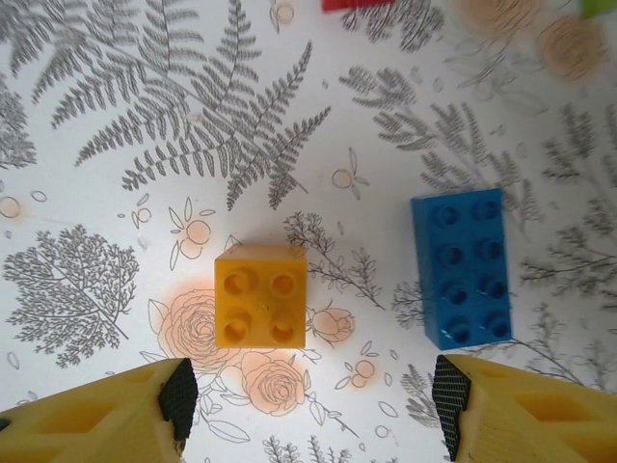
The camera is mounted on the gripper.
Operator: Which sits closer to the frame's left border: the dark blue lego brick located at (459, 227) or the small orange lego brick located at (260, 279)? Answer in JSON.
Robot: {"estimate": "the small orange lego brick"}
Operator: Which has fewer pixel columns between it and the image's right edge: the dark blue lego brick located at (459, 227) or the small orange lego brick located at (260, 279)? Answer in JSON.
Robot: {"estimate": "the dark blue lego brick"}
